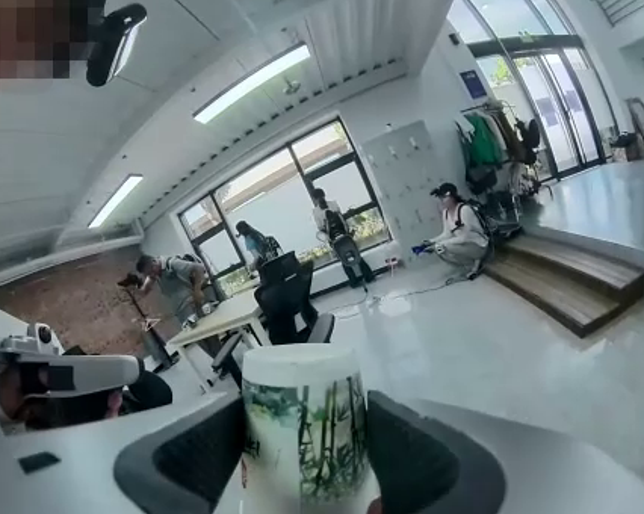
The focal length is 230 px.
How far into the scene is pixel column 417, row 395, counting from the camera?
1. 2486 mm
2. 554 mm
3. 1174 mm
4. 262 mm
3.
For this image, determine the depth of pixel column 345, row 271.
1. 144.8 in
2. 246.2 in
1.
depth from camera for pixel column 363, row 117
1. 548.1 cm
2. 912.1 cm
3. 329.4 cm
3.
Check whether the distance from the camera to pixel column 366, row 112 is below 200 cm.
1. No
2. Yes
1.
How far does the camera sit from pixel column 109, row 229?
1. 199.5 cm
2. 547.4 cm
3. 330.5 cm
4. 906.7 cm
3.
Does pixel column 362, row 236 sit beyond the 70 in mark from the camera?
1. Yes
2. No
1.
